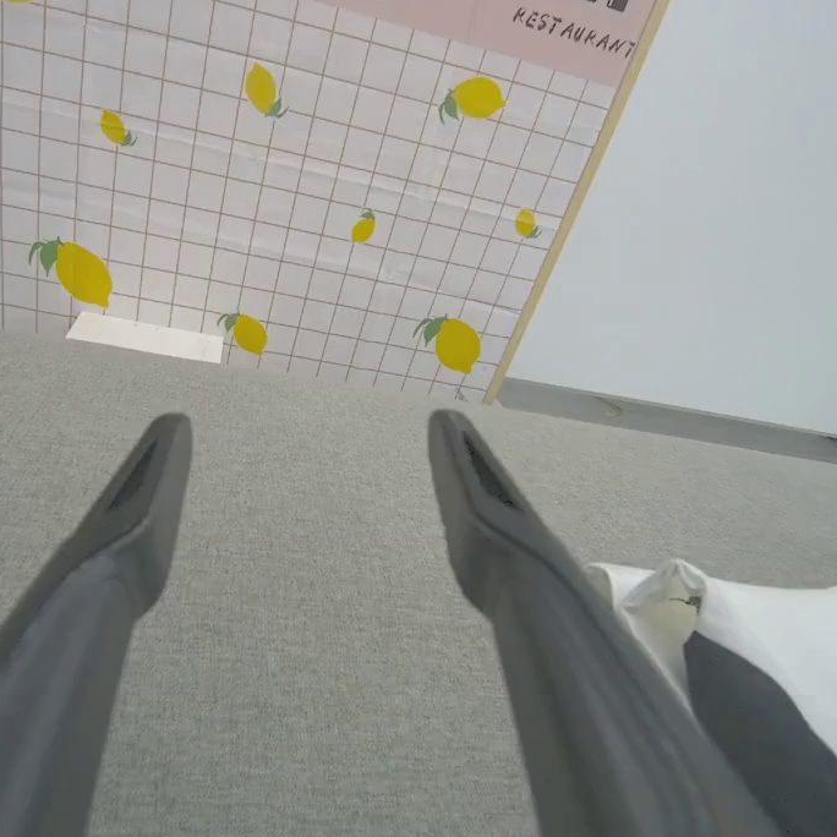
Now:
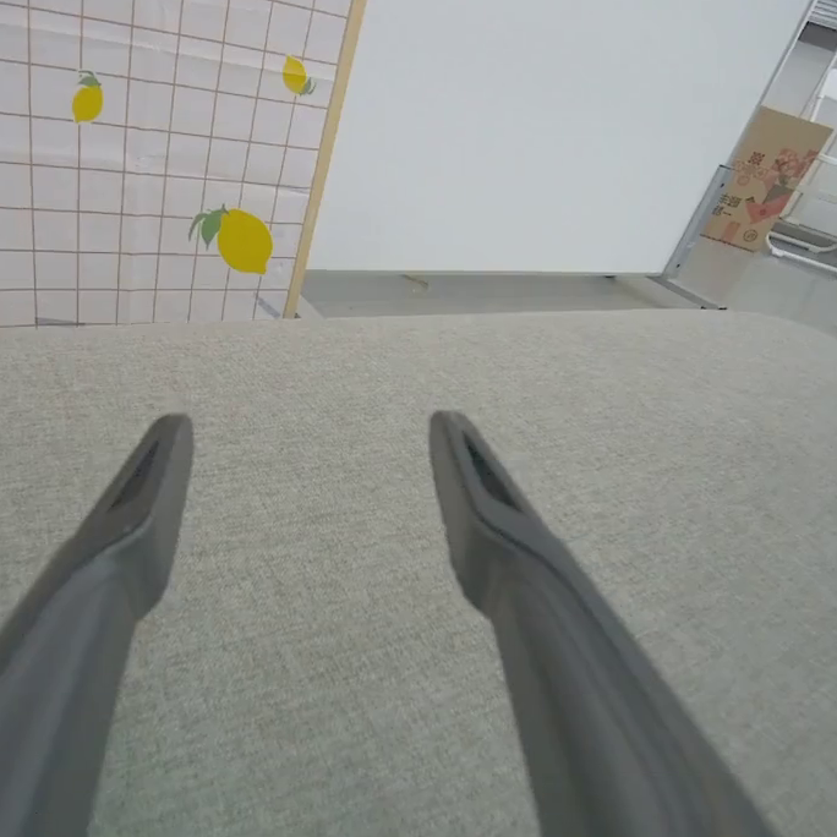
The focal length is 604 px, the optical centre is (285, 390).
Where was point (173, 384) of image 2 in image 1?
[422, 421]
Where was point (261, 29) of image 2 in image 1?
[504, 188]
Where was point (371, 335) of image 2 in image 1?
[549, 421]
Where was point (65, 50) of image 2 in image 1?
[356, 193]
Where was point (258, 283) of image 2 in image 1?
[462, 380]
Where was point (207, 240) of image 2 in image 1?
[427, 339]
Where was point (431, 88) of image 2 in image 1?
[650, 238]
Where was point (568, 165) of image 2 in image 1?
[789, 320]
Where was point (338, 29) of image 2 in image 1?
[567, 192]
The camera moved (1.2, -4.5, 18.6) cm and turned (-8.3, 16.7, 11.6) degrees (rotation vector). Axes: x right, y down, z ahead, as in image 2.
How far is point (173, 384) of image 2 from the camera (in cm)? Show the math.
Same point in image 1: (422, 421)
Lens distortion: small
Corrected for the turn = (422, 421) rotated by (8.3, -16.7, -11.6) degrees = (239, 324)
Disparity in x = 239 - 173 = 66 px
Pixels from centre = 239 - 285 = -46 px
Depth = (focal length * move right - pixels from centre * move ahead) / disparity = (604 * 1.2 - (-46) * 18.6) / 66 = (724.8 - (-855.6)) / 66 = 1580.4 / 66 = 23.9 cm
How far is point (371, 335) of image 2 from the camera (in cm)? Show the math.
Same point in image 1: (549, 421)
Lens distortion: small
Corrected for the turn = (549, 421) rotated by (8.3, -16.7, -11.6) degrees = (353, 301)
Disparity in y = 301 - 335 = -34 px
Pixels from centre = 301 - 390 = -89 px
Depth = (focal length * move down - pixels from centre * move ahead) / disparity = (604 * (-4.5) - (-89) * 18.6) / (-34) = (-2718 - (-1655.4)) / (-34) = -1062.6 / (-34) = 31.3 cm
